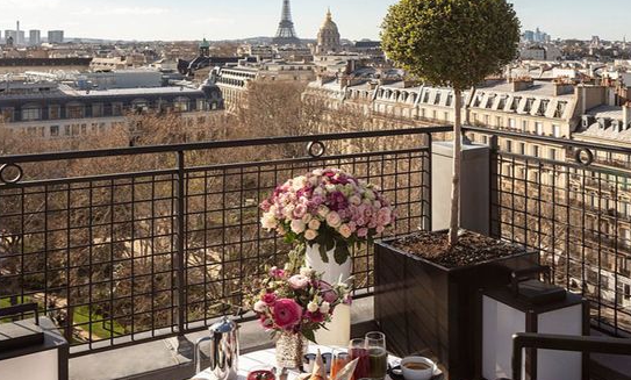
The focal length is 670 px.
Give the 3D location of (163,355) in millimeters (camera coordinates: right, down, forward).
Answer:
(-818, 888, 3597)

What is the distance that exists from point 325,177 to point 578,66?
72.1m

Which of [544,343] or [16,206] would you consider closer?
[544,343]

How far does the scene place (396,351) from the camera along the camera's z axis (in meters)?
3.72

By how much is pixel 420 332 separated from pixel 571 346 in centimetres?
144

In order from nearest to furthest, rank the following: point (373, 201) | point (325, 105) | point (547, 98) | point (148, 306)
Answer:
point (373, 201) → point (148, 306) → point (325, 105) → point (547, 98)

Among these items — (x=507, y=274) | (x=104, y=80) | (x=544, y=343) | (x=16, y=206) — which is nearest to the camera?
(x=544, y=343)

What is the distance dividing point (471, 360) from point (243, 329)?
1322mm

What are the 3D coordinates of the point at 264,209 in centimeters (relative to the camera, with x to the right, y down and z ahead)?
(-23, 9, 306)

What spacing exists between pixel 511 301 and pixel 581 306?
0.35 metres

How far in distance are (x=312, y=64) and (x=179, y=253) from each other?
76.6 meters

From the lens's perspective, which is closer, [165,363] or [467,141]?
[165,363]

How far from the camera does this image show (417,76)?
3.84 m

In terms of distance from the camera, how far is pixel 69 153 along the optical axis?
3345mm

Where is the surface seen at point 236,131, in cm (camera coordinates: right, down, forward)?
(-366, -269, 3121)

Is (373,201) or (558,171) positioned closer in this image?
(373,201)

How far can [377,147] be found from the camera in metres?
25.4

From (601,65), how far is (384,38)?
72.3 meters

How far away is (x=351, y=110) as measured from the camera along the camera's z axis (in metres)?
34.8

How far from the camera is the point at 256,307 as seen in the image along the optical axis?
2036 millimetres

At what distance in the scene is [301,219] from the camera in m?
2.89

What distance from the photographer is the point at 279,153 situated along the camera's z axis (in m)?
22.1

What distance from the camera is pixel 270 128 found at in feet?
104
